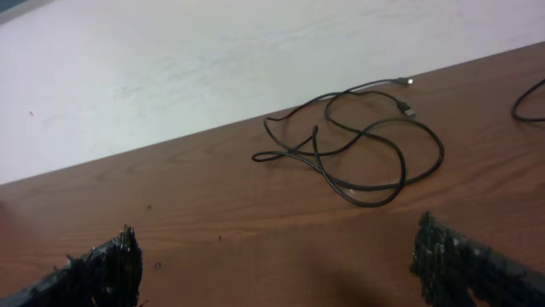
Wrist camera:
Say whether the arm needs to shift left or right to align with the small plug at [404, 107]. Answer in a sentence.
Measured against the claw, the small plug at [404, 107] lies right.
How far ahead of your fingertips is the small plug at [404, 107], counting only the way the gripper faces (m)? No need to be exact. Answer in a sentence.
Along where the gripper points, the separation between its tips and the small plug at [404, 107] is 0.37 m.
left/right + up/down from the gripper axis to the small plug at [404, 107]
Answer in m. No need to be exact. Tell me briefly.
Go 0.21 m to the right and 0.05 m down.
